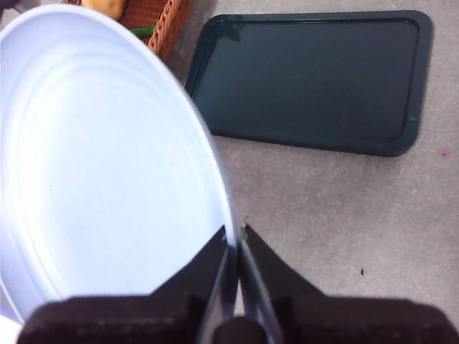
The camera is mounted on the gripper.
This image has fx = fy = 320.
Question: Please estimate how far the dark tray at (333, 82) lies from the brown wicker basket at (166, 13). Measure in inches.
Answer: 8.5 in

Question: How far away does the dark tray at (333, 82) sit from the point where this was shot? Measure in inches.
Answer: 14.0 in

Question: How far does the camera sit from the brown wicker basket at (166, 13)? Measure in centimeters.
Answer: 39.3 cm

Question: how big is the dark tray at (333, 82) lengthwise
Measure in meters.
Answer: 0.271 m

